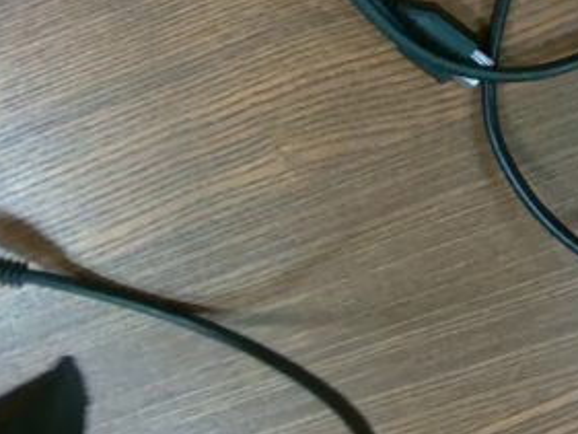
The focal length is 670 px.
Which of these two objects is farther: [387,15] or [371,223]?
[371,223]

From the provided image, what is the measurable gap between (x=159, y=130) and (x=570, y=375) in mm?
183

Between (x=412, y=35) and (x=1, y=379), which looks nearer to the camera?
(x=412, y=35)

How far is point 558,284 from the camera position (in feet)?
0.810

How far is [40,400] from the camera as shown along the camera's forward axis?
0.091m

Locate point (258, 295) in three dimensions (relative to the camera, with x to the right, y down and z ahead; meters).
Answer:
(-0.010, 0.029, 0.260)

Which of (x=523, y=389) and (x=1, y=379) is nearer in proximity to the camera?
(x=523, y=389)

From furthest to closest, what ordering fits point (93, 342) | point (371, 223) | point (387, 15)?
point (93, 342) → point (371, 223) → point (387, 15)

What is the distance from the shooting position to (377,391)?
0.863 feet

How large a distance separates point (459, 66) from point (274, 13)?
0.069 metres

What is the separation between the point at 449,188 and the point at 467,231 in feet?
0.059

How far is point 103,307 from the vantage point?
0.268 meters

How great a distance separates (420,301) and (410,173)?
0.162ft

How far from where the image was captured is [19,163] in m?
0.260

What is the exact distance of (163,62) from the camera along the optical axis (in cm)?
24.6

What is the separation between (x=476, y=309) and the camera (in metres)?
0.252

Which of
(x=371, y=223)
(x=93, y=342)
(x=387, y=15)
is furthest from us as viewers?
(x=93, y=342)

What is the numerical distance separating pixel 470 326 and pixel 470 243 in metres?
0.033

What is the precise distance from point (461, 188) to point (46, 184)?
0.500ft

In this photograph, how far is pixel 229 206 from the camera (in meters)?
0.255

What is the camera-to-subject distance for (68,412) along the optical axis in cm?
9.9

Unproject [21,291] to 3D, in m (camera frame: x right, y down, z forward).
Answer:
(-0.097, 0.027, 0.270)

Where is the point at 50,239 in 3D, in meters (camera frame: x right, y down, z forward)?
(-0.086, 0.007, 0.264)
